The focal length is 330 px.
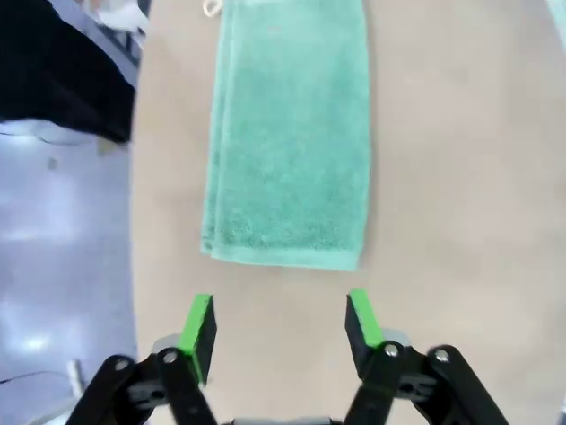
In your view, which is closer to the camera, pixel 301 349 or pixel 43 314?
pixel 301 349

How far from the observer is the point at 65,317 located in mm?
1489

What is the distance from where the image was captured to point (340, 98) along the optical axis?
33.9 cm

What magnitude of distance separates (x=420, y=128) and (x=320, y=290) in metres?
0.205

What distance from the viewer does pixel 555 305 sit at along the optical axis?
11.08 inches

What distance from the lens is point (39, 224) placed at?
1.546 meters

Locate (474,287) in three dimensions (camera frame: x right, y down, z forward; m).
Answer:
(0.210, 0.080, 0.307)

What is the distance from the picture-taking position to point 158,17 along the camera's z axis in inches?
15.45

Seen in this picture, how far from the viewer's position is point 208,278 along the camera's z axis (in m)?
0.365

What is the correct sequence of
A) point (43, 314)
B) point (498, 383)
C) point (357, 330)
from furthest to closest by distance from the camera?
point (43, 314)
point (498, 383)
point (357, 330)

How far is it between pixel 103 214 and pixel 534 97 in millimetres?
1651

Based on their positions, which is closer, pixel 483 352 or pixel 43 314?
pixel 483 352

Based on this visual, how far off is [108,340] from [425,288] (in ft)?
5.327

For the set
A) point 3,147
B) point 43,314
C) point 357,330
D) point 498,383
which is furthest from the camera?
point 43,314

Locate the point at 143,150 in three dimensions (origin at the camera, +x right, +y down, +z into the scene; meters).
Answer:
(-0.179, -0.080, 0.388)

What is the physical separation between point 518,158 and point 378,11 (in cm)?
23.9

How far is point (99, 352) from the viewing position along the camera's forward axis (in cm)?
143.4

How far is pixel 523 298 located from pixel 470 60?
28.3cm

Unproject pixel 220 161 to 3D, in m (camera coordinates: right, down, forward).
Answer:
(-0.072, -0.059, 0.365)

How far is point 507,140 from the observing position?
0.990ft

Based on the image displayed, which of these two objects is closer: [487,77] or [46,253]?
[487,77]

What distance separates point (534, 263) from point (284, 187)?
0.999 feet

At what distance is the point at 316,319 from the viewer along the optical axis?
340 mm
